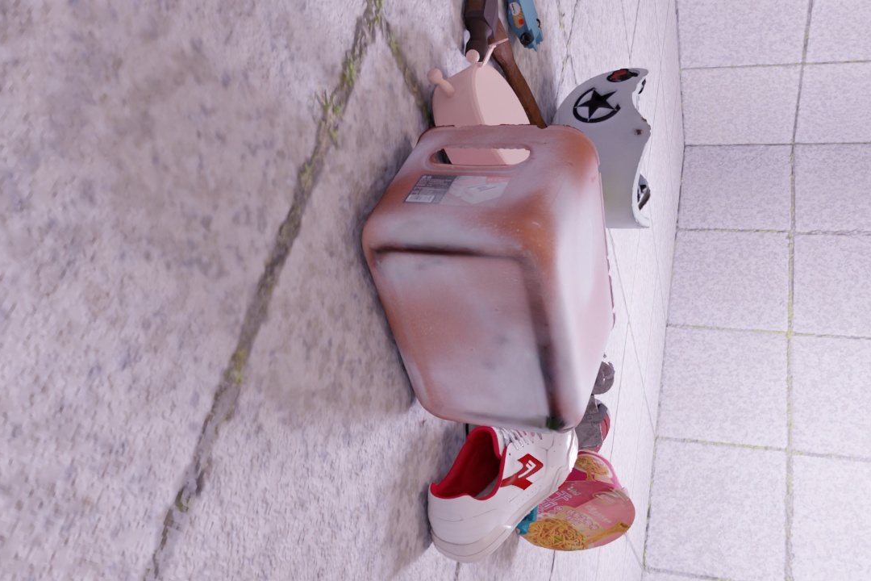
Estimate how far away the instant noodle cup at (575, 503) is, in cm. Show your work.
Opposite edges: (603, 457), (536, 546)
True size ≈ 16.6 cm
Size in pixels = √((603 - 536)² + (546 - 457)²) = 111 px
Focal length ≈ 740 px
Depth = focal length · true size / size in pixels = 740 · 16.6 / 111 = 110.7 cm
